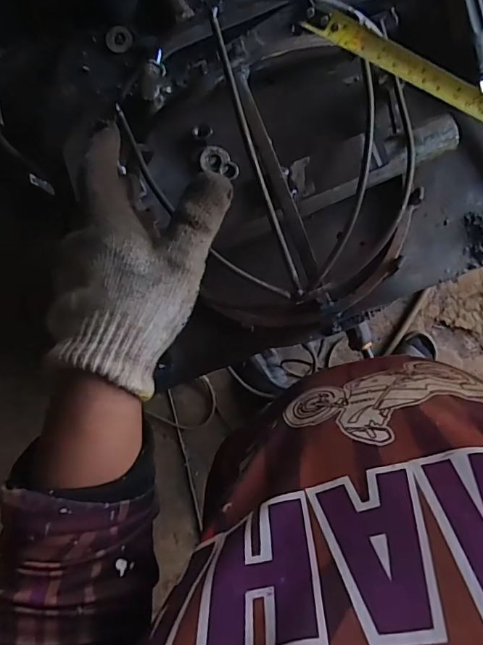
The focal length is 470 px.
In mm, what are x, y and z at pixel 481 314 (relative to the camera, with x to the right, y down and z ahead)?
(615, -20, 1199)

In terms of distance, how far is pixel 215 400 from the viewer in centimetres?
126.2

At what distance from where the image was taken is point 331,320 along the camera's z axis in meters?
0.402

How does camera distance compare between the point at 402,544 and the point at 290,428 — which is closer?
the point at 402,544

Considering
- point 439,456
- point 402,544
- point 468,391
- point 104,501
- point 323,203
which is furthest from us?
point 323,203

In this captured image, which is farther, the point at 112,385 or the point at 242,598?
the point at 112,385

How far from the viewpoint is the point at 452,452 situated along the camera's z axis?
226 millimetres

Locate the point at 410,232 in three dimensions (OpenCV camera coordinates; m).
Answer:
(0.147, -0.078, 0.407)

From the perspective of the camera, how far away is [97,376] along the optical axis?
24.7 cm

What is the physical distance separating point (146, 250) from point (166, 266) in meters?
0.015

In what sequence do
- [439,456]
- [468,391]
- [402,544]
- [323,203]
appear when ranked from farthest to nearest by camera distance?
[323,203] > [468,391] > [439,456] > [402,544]

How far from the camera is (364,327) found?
0.710m

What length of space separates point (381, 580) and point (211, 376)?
107.9 cm

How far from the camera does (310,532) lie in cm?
21.9

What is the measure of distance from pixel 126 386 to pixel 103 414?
2.1 cm

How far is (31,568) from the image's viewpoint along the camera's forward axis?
0.803 ft

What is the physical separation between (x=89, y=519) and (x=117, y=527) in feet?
0.065

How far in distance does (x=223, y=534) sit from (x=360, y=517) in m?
0.073

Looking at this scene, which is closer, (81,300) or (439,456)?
(439,456)

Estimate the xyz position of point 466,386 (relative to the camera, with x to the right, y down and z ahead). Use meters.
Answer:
(0.137, 0.038, 0.285)

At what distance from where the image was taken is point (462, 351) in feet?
3.958

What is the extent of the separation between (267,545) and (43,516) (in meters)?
0.116

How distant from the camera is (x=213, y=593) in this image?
0.205 meters
